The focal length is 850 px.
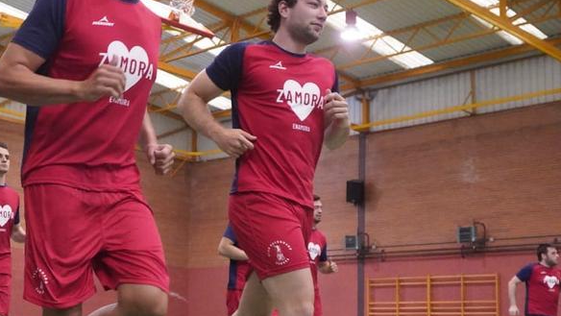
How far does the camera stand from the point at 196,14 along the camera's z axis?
22.0m

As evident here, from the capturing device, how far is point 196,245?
93.9 ft

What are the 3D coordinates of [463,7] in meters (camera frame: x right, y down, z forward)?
(3.49, -2.90, 17.22)

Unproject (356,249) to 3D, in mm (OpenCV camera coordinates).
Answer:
(2156, 2620, 24758)

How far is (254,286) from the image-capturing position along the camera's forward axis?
4299 millimetres

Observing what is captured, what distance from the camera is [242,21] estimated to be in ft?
73.8

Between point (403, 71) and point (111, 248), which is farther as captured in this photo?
point (403, 71)

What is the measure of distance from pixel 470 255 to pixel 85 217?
20.6 meters

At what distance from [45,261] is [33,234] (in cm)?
13

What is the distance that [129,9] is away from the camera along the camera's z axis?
354 centimetres

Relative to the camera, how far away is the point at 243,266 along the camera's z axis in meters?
8.46

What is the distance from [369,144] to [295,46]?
69.2 ft

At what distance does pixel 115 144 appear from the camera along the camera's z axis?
3.39 metres

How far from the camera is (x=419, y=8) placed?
21.5 meters

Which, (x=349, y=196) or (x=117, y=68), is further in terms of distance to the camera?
(x=349, y=196)

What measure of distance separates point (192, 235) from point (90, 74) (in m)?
25.7

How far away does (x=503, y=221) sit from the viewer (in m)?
22.5

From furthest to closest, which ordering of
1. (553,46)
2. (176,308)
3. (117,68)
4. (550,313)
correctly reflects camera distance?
1. (176,308)
2. (553,46)
3. (550,313)
4. (117,68)

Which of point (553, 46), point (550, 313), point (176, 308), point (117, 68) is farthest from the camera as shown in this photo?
point (176, 308)

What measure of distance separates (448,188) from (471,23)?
4401 millimetres

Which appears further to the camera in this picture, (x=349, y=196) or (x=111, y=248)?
(x=349, y=196)

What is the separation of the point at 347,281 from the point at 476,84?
21.5 feet

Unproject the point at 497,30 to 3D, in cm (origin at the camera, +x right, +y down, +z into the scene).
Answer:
(513, -304, 2144)
